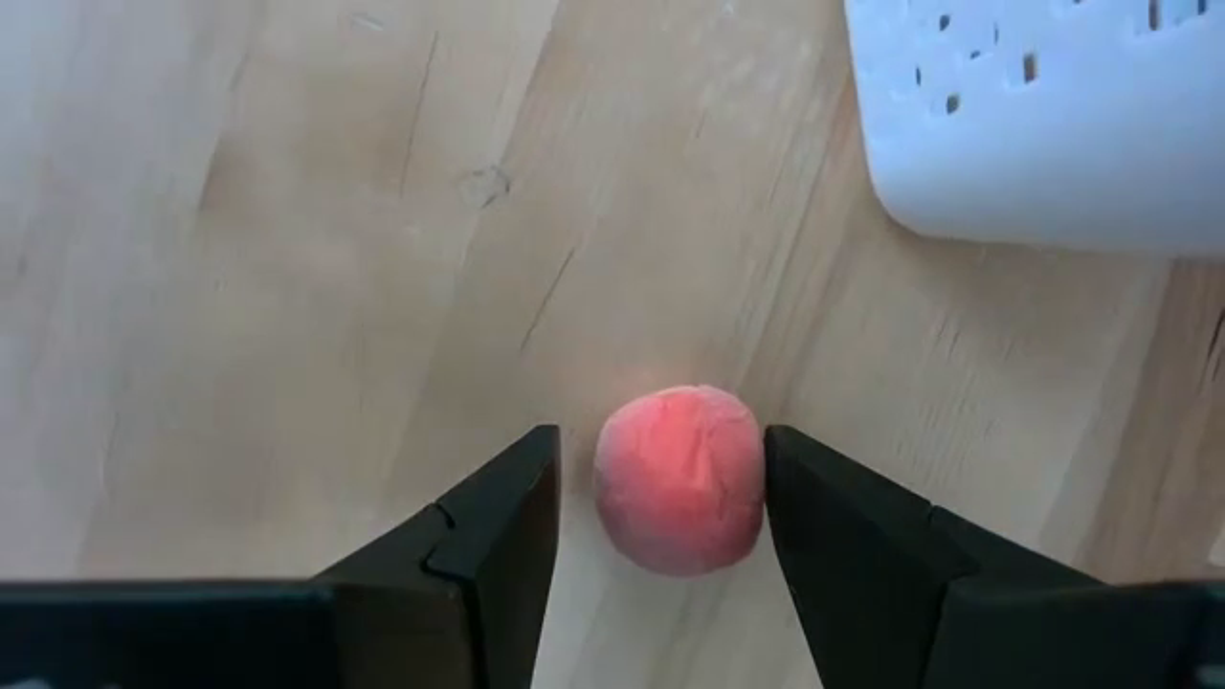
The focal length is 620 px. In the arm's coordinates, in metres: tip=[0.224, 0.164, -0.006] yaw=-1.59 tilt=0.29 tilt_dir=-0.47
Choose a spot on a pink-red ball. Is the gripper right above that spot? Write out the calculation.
Pink-red ball: at (680, 481)
Where the gripper would land: (674, 458)
Gap right in the picture ~ -0.001 m
Gap up in the picture ~ -0.001 m
Picture right, in the arm's axes = (cos(yaw), sin(yaw)) = (cos(-1.59), sin(-1.59)) = (-0.019, -1.000)
Picture up, in the arm's axes = (-sin(yaw), cos(yaw)) = (1.000, -0.019)
Move = gap right * picture right + gap up * picture up = -0.001 * (-0.019, -1.000) + (-0.001) * (1.000, -0.019) = (-0.001, 0.001) m
Goal = tip + move = (0.224, 0.164) + (-0.001, 0.001) = (0.223, 0.165) m
Distance to move = sqrt((-0.001)**2 + 0.001**2) = 0.001 m
Lined up (within 0.02 m)? 0.001 < 0.02, so yes
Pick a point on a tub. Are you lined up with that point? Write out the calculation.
Tub: at (1034, 134)
Where the gripper would land: (674, 458)
Gap right in the picture ~ 0.034 m
Gap up in the picture ~ 0.048 m
Picture right, in the arm's axes = (cos(yaw), sin(yaw)) = (cos(-1.59), sin(-1.59)) = (-0.019, -1.000)
Picture up, in the arm's axes = (-sin(yaw), cos(yaw)) = (1.000, -0.019)
Move = gap right * picture right + gap up * picture up = 0.034 * (-0.019, -1.000) + 0.048 * (1.000, -0.019) = (0.047, -0.035) m
Goal = tip + move = (0.224, 0.164) + (0.047, -0.035) = (0.271, 0.129) m
Distance to move = sqrt(0.047**2 + (-0.035)**2) = 0.059 m
Lined up (within 0.02 m)? 0.059 >= 0.02, so no
